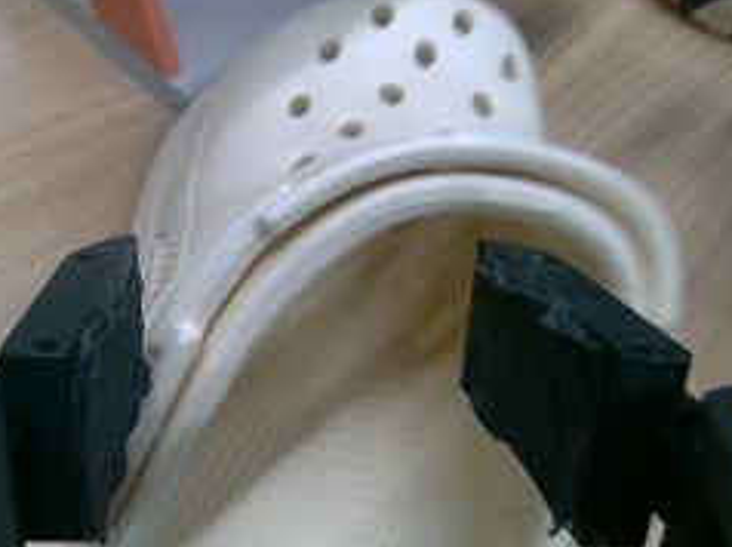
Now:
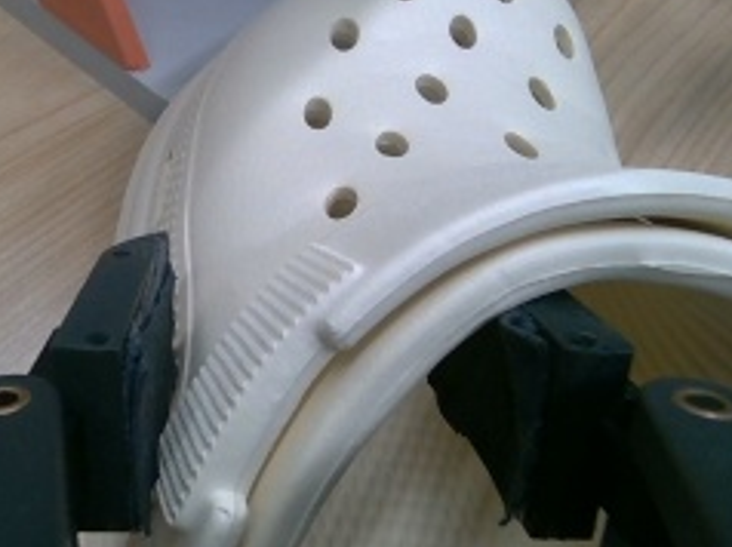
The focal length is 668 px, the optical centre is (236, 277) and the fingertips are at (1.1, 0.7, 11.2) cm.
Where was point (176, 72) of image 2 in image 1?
[205, 79]
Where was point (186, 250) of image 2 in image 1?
[189, 197]
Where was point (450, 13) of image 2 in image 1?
[418, 39]
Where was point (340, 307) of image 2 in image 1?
[273, 206]
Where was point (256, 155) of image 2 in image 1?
[248, 133]
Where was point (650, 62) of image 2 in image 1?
[628, 102]
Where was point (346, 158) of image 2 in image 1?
[314, 138]
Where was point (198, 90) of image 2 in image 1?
[214, 90]
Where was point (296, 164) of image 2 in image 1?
[276, 140]
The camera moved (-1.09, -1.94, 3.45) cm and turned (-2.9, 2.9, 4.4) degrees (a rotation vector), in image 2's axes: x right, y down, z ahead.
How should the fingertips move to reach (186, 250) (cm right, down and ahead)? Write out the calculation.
In image 1: (189, 197)
Lens distortion: small
With the camera's turn undone = (189, 197) rotated by (2.9, -2.9, -4.4) degrees = (147, 167)
Shift in y = 167 - 250 = -83 px
Pixels from centre = 167 - 277 = -110 px
Depth = (focal length * move down - pixels from centre * move ahead) / shift = (668 * (-1.94) - (-110) * 3.45) / (-83) = (-1295.92 - (-379.5)) / (-83) = -916.42 / (-83) = 11.0 cm
Right of the camera = (x - centre x) * depth / focal length = (186 - 236) * 11.0 / 668 = -0.8 cm
Down from the camera = (y - centre y) * depth / focal length = (250 - 277) * 11.0 / 668 = -0.4 cm
Offset = (right, down, depth) - fingertips = (-0.8, -0.4, 11.0) - (1.1, 0.7, 11.2) = (-1.9, -1.1, -0.2) cm
Between the fingers? maybe
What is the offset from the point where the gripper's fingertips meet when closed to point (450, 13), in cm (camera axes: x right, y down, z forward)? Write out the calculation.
In image 1: (418, 39)
Lens distortion: small
With the camera's turn undone = (418, 39) rotated by (2.9, -2.9, -4.4) degrees = (365, -9)
Shift in x = 365 - 450 = -85 px
Pixels from centre = 365 - 236 = 129 px
Depth = (focal length * move right - pixels from centre * move ahead) / shift = (668 * (-1.09) - 129 * 3.45) / (-85) = (-728.12 - 445.05) / (-85) = -1173.17 / (-85) = 13.8 cm
Right of the camera = (x - centre x) * depth / focal length = (450 - 236) * 13.8 / 668 = 4.4 cm
Down from the camera = (y - centre y) * depth / focal length = (13 - 277) * 13.8 / 668 = -5.5 cm
Offset = (right, down, depth) - fingertips = (4.4, -5.5, 13.8) - (1.1, 0.7, 11.2) = (3.3, -6.2, 2.6) cm
Between the fingers? no
